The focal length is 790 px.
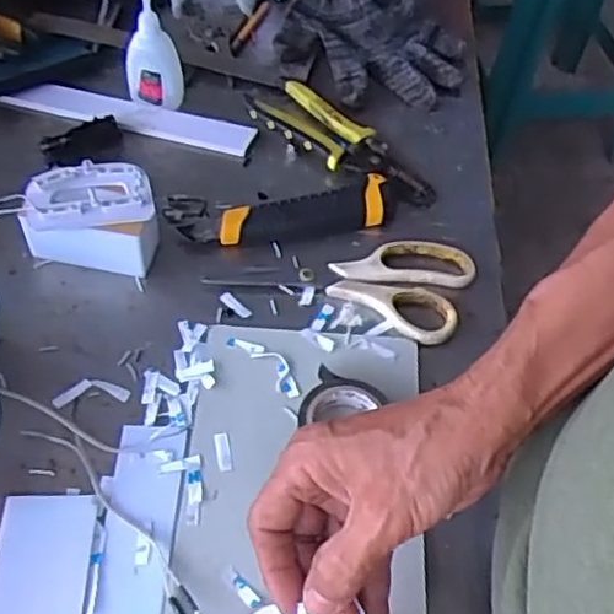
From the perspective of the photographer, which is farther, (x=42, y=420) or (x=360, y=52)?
(x=360, y=52)

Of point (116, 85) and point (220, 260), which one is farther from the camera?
point (116, 85)

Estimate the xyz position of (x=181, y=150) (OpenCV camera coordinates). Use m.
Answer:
(-0.101, -0.126, 0.639)

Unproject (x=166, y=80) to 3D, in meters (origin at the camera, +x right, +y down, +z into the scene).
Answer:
(-0.114, -0.183, 0.645)

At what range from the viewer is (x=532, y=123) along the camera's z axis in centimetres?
170.5

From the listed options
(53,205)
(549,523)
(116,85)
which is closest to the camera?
(549,523)

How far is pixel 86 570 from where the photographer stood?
0.426m

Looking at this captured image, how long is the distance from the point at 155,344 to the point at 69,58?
1.008ft

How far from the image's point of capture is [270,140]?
2.116 ft

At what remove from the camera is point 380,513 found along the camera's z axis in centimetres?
33.6

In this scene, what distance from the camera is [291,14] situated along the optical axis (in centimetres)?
73.4

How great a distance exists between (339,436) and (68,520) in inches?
7.12

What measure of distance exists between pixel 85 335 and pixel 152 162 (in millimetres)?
175

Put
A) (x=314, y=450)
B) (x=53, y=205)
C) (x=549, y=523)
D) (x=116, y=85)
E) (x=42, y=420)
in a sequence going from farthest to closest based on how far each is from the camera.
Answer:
(x=116, y=85), (x=53, y=205), (x=42, y=420), (x=314, y=450), (x=549, y=523)

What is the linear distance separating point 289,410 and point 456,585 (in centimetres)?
14.2

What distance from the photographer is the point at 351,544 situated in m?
0.340

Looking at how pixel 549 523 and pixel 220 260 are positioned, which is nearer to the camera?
pixel 549 523

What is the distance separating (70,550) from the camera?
43.2 cm

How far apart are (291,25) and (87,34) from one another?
0.595 feet

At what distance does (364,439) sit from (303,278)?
0.219m

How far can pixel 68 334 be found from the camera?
522 millimetres

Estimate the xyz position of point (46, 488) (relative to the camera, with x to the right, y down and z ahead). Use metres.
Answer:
(-0.150, 0.104, 0.455)

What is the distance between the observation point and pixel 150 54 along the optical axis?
2.065 ft
